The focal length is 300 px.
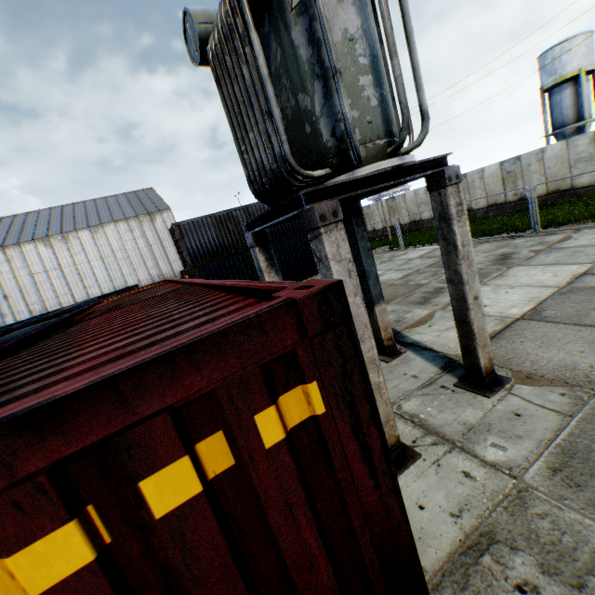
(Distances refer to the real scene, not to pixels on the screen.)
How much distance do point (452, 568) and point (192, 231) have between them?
19.6 metres

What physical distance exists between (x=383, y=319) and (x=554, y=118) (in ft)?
129

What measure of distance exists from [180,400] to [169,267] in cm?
4285

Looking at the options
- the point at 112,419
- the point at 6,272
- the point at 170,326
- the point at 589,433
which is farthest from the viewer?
the point at 6,272

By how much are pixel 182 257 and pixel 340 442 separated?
2087 cm

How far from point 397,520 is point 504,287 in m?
8.91

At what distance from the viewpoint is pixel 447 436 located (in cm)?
413

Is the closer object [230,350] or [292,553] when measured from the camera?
[230,350]

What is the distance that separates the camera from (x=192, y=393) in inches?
43.0

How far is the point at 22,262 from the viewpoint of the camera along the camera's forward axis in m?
34.3

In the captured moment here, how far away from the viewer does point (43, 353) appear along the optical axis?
2781mm

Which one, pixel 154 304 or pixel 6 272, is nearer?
pixel 154 304

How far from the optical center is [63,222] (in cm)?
3906

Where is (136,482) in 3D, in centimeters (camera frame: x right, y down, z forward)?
(-56, 64, 102)

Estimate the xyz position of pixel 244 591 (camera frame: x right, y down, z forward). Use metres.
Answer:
(-0.22, 1.22, 1.23)

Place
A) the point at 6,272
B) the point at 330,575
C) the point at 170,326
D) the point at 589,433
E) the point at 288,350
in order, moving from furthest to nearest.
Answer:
1. the point at 6,272
2. the point at 589,433
3. the point at 170,326
4. the point at 330,575
5. the point at 288,350

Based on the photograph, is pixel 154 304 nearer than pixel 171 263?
Yes

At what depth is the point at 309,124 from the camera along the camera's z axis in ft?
12.8

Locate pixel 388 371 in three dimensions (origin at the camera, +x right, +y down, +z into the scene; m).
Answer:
(1.88, 1.53, 6.17)

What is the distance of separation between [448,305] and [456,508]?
6.29 metres

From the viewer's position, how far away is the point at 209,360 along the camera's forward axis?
1.11 m

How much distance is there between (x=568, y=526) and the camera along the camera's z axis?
2740mm

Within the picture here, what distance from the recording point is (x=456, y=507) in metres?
3.20
